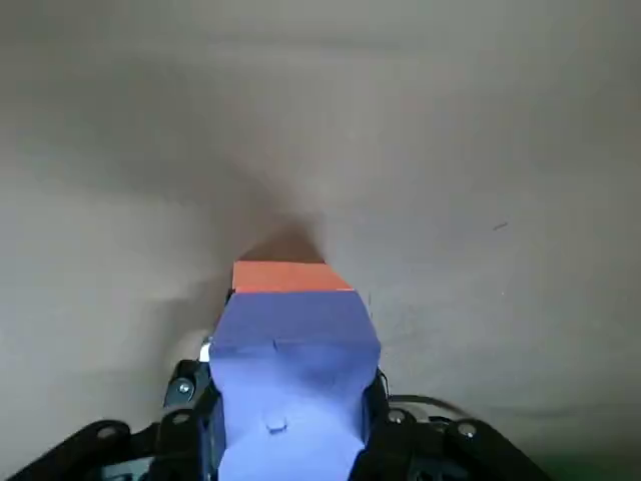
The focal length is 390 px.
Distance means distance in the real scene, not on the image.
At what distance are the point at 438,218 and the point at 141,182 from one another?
0.187 metres

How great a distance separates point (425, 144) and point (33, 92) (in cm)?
22.6

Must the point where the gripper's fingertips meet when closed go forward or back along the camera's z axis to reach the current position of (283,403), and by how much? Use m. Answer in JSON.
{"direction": "back", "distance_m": 0.028}

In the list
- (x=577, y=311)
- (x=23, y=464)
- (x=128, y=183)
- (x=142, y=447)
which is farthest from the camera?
(x=577, y=311)

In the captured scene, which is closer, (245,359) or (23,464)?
(245,359)

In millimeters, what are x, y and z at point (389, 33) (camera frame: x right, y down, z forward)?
(40, -125, 230)

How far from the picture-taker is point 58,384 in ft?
0.797

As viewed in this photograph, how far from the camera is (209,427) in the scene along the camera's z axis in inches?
4.61

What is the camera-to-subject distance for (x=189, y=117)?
0.223 metres

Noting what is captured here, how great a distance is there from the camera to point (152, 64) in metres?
0.214

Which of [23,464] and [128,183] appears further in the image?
[23,464]

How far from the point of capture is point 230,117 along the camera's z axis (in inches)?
8.91

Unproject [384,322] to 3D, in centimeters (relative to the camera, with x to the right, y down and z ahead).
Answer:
(4.3, 5.5, 26.9)

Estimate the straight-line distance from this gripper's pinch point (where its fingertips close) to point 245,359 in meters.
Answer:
0.039

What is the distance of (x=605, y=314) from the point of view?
29.7cm

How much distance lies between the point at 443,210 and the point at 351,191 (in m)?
0.065

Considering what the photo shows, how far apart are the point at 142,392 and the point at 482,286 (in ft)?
0.795

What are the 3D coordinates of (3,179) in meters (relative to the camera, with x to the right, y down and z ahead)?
(-0.177, -0.035, 0.214)

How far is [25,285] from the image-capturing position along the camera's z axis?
0.747 ft

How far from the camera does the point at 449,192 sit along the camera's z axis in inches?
10.11

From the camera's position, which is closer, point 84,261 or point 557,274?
point 84,261

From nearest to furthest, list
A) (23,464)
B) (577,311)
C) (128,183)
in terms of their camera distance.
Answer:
1. (128,183)
2. (23,464)
3. (577,311)

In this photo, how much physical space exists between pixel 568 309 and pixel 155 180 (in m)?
0.303

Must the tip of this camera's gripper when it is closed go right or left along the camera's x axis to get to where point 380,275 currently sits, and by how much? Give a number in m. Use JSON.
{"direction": "right", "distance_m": 0.048}

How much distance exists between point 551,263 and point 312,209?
0.179m

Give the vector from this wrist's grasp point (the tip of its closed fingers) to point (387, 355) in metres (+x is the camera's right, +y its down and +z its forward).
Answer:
(0.055, 0.025, 0.119)

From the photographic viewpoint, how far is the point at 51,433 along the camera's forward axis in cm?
24.9
